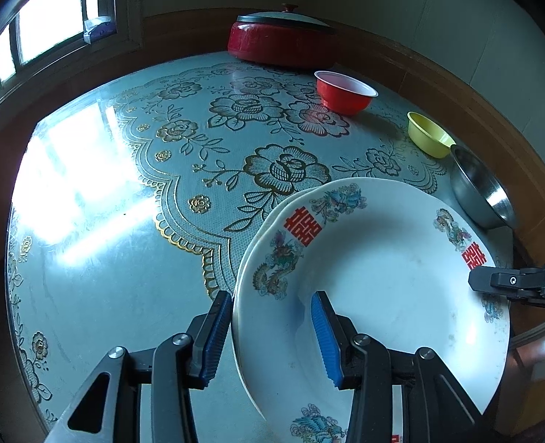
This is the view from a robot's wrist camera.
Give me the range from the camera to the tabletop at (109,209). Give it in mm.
The tabletop at (109,209) sits about 180 mm away.
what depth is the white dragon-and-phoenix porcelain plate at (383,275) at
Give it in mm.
About 144 mm from the camera.
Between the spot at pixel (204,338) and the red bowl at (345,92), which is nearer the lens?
The spot at pixel (204,338) is closer.
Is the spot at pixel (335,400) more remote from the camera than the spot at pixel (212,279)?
No.
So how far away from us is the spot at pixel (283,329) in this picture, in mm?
It's about 112 mm away.
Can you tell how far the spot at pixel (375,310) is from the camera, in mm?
That's 131 mm.
